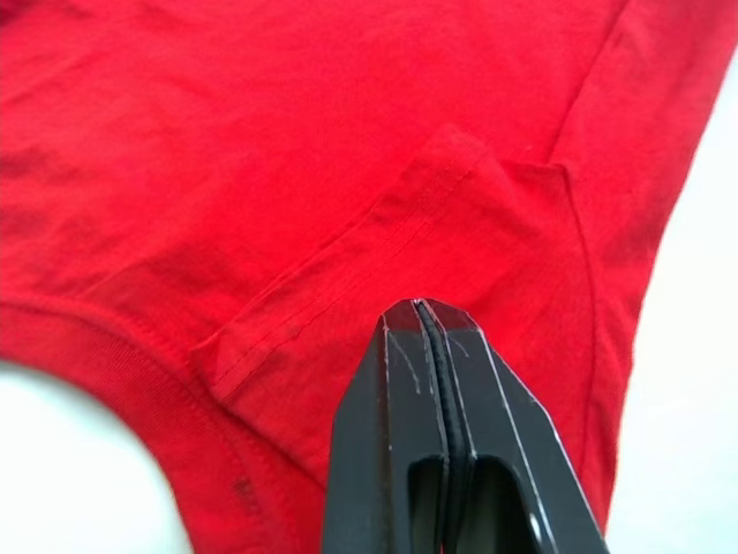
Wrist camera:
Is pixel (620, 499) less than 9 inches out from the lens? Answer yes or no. Yes.
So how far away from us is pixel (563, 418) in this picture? 4.1 inches.
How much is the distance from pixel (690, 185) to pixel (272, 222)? 5.3 inches.
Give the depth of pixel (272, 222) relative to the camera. 5.2 inches.
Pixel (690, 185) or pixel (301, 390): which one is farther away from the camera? Pixel (690, 185).
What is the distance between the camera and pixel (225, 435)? 4.1 inches.
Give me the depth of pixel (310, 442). 4.0 inches.
